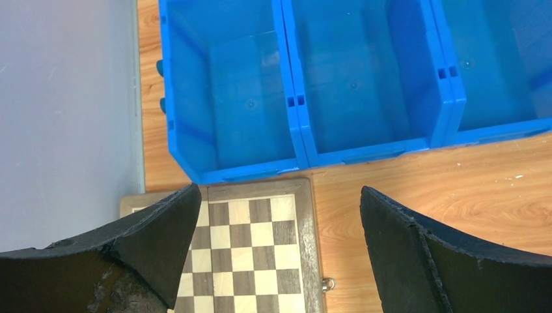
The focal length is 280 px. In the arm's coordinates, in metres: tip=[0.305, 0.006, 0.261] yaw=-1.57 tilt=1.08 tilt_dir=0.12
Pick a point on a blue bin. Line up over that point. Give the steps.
Blue bin: at (236, 141)
Where the gripper would land: (315, 203)
Error right in the image ≈ -0.118 m
Error up in the image ≈ 0.091 m
Image right, in the arm's axes = (cos(yaw), sin(yaw)) = (cos(-1.57), sin(-1.57)) = (0.001, -1.000)
Image up, in the arm's axes = (-sin(yaw), cos(yaw)) = (1.000, 0.001)
Move = error right · image right + error up · image up = -0.118 · (0.001, -1.000) + 0.091 · (1.000, 0.001) = (0.091, 0.118) m
New position = tip + move = (0.305, 0.006) + (0.091, 0.118) = (0.396, 0.124) m
Distance to move = √(0.091² + 0.118²) = 0.149 m
Lined up before the move (within 0.02 m)? 0.149 ≥ 0.02, so no
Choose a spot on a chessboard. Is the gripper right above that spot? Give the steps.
Chessboard: at (252, 270)
Where the gripper would land: (315, 203)
Error right in the image ≈ -0.084 m
Error up in the image ≈ -0.088 m
Image right, in the arm's axes = (cos(yaw), sin(yaw)) = (cos(-1.57), sin(-1.57)) = (0.001, -1.000)
Image up, in the arm's axes = (-sin(yaw), cos(yaw)) = (1.000, 0.001)
Move = error right · image right + error up · image up = -0.084 · (0.001, -1.000) + (-0.088) · (1.000, 0.001) = (-0.088, 0.084) m
New position = tip + move = (0.305, 0.006) + (-0.088, 0.084) = (0.217, 0.090) m
Distance to move = √((-0.088)² + 0.084²) = 0.122 m
Lined up (within 0.02 m)? 0.122 ≥ 0.02, so no
